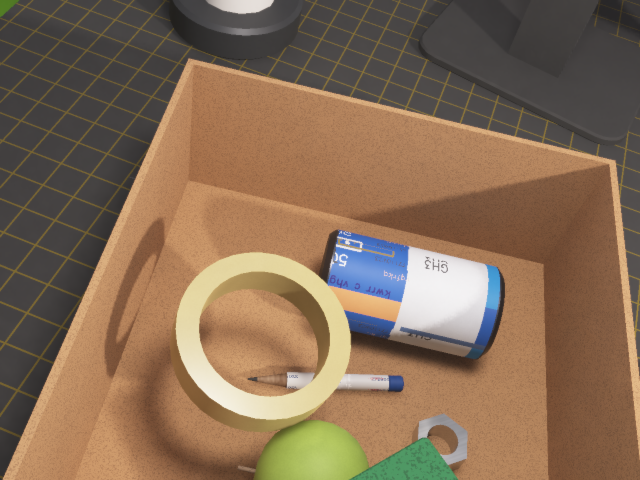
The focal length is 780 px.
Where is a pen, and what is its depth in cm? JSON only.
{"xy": [346, 384], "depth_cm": 51.5}
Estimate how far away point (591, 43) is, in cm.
81.0
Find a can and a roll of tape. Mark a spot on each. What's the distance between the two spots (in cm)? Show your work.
Can: pixel (414, 294), depth ≈ 50.6 cm
Roll of tape: pixel (287, 286), depth ≈ 46.6 cm
Gap across the image ≈ 8.2 cm
Depth gap = 50.6 − 46.6 = 4.0 cm
Distance = √(gap across the image² + depth gap²) = √(8.2² + 4.0²) = 9.1 cm
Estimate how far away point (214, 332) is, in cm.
53.3
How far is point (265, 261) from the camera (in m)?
0.459
